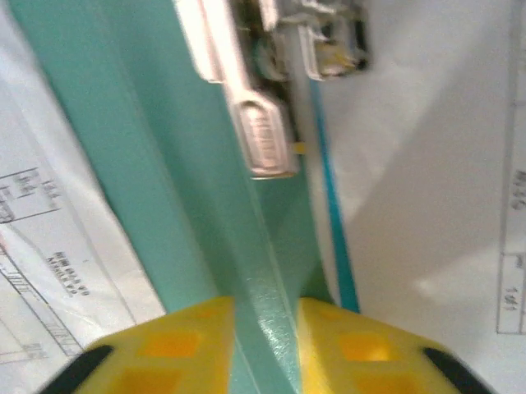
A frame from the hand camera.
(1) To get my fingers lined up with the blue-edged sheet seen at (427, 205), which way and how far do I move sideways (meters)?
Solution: right 0.034
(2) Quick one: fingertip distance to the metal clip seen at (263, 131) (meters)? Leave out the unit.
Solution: 0.055
